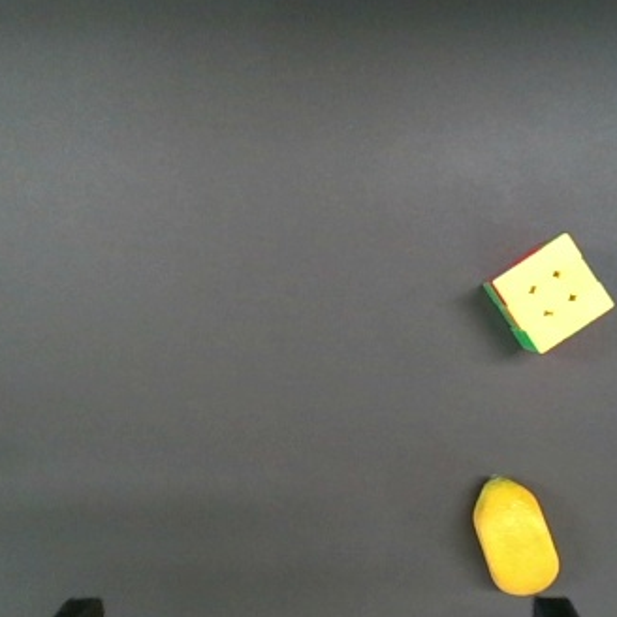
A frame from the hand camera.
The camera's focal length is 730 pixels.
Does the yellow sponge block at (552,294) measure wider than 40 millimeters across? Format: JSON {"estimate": true}
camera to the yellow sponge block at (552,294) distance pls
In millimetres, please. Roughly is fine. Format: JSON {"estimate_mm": 460}
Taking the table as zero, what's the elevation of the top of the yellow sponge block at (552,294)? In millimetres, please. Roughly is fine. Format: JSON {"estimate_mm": 56}
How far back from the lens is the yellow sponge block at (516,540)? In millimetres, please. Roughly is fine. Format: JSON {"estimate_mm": 482}
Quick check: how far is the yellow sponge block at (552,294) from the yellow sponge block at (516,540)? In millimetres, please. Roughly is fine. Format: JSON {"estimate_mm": 165}
